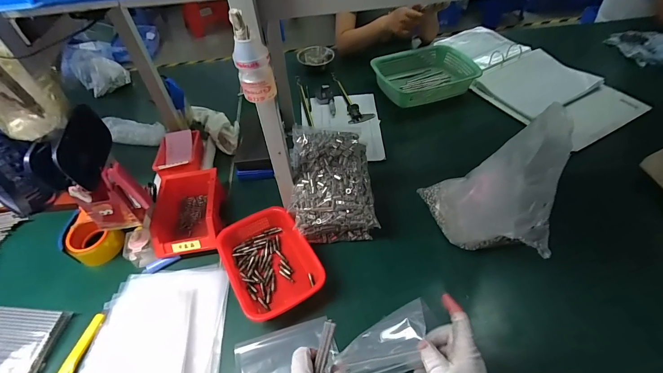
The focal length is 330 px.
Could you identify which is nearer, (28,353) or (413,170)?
(28,353)

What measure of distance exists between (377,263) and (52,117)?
0.600 metres

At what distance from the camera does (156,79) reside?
2.580 ft

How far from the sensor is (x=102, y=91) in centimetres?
108.8

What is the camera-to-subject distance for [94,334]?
0.591m

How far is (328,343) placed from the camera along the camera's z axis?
404 mm

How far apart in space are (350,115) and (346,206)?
0.430 m

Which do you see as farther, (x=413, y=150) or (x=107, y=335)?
(x=413, y=150)

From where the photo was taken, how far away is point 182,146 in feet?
2.762

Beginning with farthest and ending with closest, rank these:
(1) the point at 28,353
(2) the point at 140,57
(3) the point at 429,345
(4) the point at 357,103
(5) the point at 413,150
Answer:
(4) the point at 357,103
(5) the point at 413,150
(2) the point at 140,57
(1) the point at 28,353
(3) the point at 429,345

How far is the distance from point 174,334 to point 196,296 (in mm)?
70

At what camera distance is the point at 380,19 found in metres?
1.069

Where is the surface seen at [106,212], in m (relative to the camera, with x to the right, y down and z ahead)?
(-0.385, 0.044, 0.561)

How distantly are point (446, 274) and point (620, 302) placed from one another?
24.92 inches

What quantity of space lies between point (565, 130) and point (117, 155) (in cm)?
107.6

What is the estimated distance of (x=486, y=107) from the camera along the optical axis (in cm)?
98.2

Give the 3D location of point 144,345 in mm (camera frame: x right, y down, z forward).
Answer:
(-327, 279, 576)

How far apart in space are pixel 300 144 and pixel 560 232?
35.72 inches

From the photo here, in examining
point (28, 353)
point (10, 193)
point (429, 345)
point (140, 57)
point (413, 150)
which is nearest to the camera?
point (429, 345)

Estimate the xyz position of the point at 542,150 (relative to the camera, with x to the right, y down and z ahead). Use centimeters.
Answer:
(32.9, -5.6, 51.2)

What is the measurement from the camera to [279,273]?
0.651 metres

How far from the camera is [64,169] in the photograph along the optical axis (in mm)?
450
